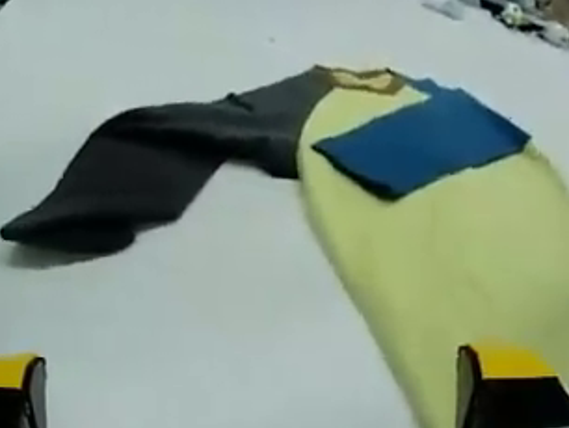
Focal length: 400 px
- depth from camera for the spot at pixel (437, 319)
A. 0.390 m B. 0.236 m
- B
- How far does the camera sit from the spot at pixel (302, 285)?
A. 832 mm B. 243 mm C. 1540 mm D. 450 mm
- B
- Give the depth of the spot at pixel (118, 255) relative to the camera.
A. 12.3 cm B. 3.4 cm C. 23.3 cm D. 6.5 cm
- C
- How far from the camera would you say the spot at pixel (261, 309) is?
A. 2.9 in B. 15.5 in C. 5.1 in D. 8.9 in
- D
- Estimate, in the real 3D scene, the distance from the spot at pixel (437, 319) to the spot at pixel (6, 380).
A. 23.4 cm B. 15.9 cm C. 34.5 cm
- A
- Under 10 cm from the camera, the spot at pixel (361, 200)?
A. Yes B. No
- B
